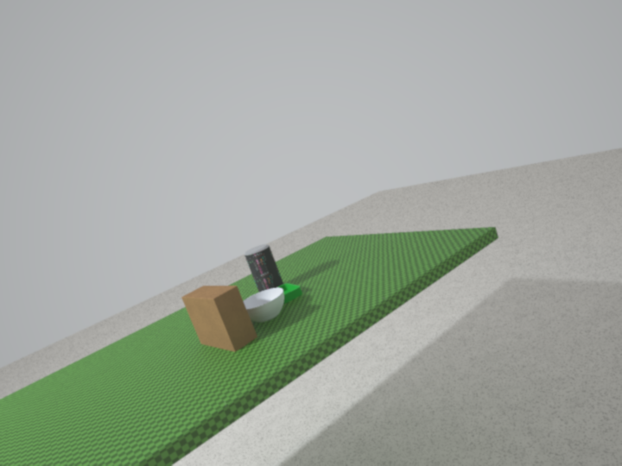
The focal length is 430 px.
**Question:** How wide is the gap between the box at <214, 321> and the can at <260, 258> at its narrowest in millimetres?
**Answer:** Around 160 mm

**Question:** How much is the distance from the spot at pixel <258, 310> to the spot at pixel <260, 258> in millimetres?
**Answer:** Around 193 mm

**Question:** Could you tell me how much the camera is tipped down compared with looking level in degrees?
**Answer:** Around 10 degrees

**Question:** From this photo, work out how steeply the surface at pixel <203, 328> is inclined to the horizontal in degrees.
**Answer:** Around 90 degrees

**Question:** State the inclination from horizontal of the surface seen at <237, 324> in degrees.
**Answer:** Around 90 degrees

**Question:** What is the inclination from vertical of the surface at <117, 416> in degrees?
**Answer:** Around 90 degrees

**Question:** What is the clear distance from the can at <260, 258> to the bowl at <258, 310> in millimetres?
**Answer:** Around 80 mm

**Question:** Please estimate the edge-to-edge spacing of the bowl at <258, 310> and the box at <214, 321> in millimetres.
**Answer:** Around 27 mm

